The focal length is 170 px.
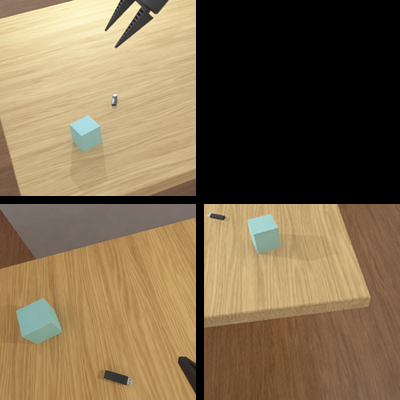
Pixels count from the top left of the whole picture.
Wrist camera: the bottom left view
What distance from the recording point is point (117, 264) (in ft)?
1.134

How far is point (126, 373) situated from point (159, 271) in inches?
7.49

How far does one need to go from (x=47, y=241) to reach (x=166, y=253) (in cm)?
58.8

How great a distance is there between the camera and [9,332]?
0.317m

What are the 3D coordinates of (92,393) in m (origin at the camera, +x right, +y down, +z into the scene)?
(-0.008, 0.130, 0.249)

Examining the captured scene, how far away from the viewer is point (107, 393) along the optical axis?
246mm

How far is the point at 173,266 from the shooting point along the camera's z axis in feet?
1.052

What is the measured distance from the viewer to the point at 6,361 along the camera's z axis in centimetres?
29.3

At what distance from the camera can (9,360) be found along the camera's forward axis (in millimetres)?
292

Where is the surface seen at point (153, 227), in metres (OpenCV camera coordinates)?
(0.256, -0.344, 0.808)

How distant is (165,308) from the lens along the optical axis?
0.287 m

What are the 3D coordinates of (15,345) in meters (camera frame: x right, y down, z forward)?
(-0.144, 0.075, 0.304)

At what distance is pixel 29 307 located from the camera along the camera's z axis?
277mm

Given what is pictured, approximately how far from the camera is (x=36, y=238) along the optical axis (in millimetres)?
747
